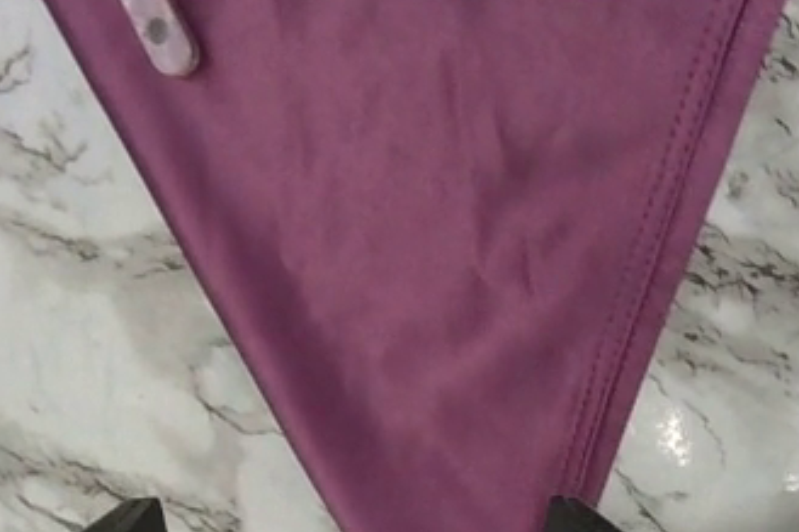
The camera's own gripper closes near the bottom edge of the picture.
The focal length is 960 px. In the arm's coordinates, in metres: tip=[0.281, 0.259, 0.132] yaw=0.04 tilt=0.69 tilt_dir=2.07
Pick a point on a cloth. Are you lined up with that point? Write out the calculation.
Cloth: pixel (484, 25)
Going straight down, the gripper lands at: (515, 365)
Offset right in the image ~ -0.009 m
Offset up in the image ~ 0.084 m
Image right, in the arm's axes = (cos(yaw), sin(yaw)) = (cos(0.04), sin(0.04)) = (0.999, 0.040)
Image up, in the arm's axes = (-sin(yaw), cos(yaw)) = (-0.040, 0.999)
Move = offset right * image right + offset up * image up = -0.009 * (0.999, 0.040) + 0.084 * (-0.040, 0.999) = (-0.012, 0.084) m
New position = tip + move = (0.281, 0.259) + (-0.012, 0.084) = (0.269, 0.343) m
Distance to move = sqrt((-0.012)**2 + 0.084**2) = 0.085 m
Lined up (within 0.02 m)? 0.085 >= 0.02, so no
